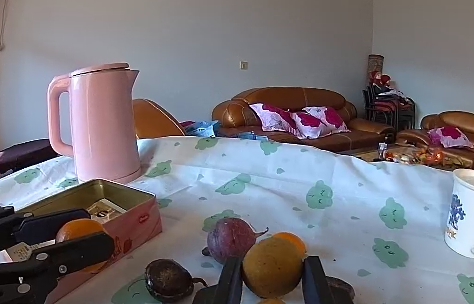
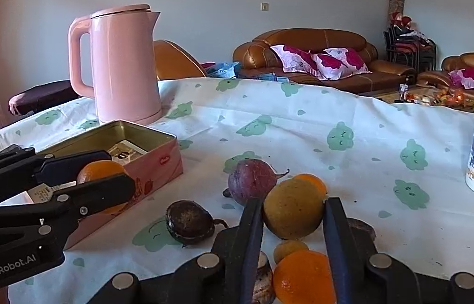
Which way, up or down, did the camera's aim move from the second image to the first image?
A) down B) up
B)
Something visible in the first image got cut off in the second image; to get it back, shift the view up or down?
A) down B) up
B)
